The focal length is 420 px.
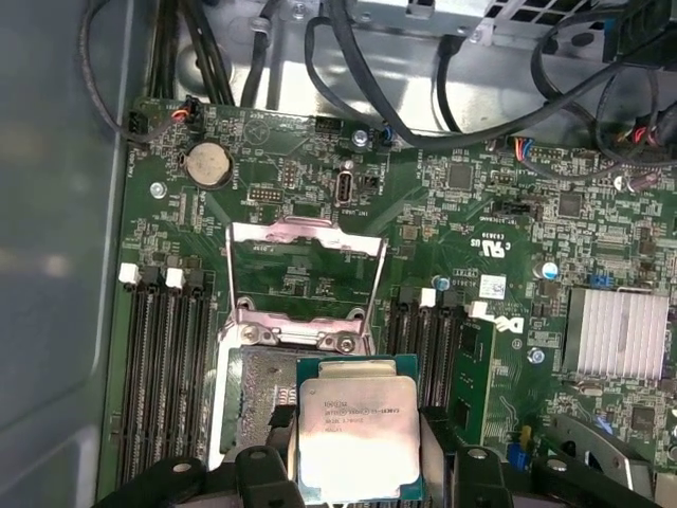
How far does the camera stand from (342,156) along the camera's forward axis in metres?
0.20

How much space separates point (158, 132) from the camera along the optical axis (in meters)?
0.18

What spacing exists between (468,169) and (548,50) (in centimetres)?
8.6

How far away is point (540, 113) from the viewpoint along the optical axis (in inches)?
7.68

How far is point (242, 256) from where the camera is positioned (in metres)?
0.20

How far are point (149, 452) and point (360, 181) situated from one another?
0.544 feet

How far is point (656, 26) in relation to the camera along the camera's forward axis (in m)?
0.14

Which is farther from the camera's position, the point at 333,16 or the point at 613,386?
the point at 613,386

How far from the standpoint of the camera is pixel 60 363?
0.17 m

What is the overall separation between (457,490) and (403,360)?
0.07 m

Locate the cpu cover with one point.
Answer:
(305, 230)

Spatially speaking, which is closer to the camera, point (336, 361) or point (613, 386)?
point (336, 361)

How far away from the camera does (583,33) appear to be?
8.51 inches

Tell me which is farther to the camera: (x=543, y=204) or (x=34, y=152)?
(x=543, y=204)

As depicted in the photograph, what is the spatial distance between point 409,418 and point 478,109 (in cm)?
16.1

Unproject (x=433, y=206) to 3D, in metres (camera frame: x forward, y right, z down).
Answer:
(0.208, 0.048, -0.026)

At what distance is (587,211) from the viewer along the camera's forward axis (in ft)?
0.69

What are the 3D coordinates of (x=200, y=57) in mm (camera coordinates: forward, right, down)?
(209, -68, -101)
